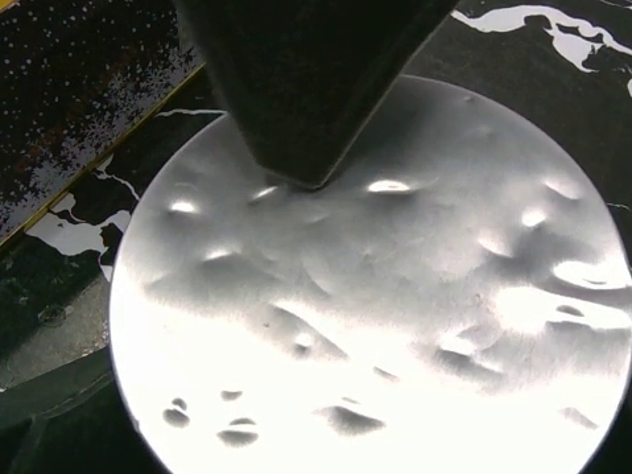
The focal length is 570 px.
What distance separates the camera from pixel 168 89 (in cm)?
19.1

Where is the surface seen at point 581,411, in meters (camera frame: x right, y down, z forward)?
(0.037, 0.024, 0.074)

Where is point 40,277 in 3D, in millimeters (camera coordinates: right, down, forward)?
(-76, 12, 168)

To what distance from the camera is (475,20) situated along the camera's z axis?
203 millimetres

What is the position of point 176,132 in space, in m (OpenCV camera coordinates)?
(-0.044, -0.033, 0.188)

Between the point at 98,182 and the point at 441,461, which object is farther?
the point at 98,182

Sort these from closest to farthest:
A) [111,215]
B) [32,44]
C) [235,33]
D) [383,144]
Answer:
[235,33]
[383,144]
[32,44]
[111,215]

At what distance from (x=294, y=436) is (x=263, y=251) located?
0.094 ft

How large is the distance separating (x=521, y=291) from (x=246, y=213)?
0.04m

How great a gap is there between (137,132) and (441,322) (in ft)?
0.45

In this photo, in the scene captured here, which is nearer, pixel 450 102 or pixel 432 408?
pixel 432 408

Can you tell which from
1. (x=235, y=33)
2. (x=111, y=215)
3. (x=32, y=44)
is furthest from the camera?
(x=111, y=215)

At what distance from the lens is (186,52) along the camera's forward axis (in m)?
0.19

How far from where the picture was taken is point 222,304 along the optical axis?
87 millimetres

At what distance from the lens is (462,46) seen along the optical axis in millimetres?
197

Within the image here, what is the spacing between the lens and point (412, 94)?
103 mm

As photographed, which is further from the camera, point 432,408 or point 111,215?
point 111,215

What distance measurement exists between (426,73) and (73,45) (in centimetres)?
10.7

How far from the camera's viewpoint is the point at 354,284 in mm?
87

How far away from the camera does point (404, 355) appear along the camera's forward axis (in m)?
0.08

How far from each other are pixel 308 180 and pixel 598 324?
1.93 inches

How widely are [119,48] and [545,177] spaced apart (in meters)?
0.13

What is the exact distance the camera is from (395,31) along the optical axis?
73 millimetres
